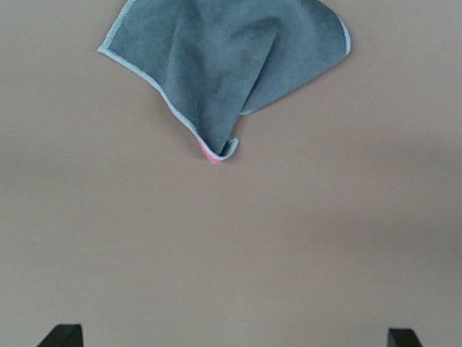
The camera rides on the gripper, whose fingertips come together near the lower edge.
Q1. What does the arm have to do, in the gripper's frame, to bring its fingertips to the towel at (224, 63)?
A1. 3.7 cm left; 10.6 cm up; 39.5 cm forward

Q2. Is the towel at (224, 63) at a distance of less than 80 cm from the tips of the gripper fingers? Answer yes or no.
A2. Yes

